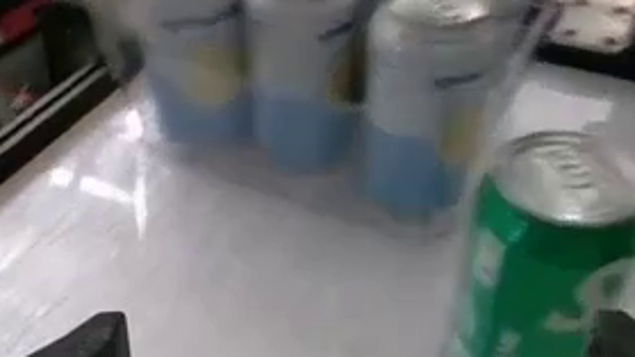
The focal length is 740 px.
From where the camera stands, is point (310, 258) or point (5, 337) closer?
point (5, 337)

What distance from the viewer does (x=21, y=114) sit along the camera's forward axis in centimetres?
50.0

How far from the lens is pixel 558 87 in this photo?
0.553 meters

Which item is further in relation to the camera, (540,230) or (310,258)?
(310,258)

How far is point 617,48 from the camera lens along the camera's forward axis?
1.833 ft

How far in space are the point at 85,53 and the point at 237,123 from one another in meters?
0.187

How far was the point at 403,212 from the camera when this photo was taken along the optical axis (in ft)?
1.431

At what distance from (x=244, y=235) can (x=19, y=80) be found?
184.6cm

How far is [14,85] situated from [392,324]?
193.6 centimetres

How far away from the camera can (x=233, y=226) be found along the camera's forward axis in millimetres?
437

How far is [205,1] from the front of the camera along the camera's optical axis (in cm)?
42.1

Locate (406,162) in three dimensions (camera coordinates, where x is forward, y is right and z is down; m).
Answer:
(0.412, 0.049, -0.008)

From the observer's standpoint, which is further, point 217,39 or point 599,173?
point 217,39

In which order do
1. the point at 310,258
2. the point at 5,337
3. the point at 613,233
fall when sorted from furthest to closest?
the point at 310,258
the point at 5,337
the point at 613,233

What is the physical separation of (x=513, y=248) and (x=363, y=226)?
17.1 cm

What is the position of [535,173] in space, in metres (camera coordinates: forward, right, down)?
(0.278, 0.081, -0.001)

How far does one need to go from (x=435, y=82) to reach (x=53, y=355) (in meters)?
0.311

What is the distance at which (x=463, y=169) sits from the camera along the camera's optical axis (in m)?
0.420

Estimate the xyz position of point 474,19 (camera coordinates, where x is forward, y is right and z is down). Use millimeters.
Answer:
(369, 77, -77)

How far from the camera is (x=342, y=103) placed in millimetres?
439

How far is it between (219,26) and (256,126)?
0.221ft

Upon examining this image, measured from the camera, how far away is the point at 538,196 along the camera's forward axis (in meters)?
0.269

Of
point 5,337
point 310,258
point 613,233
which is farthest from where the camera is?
point 310,258
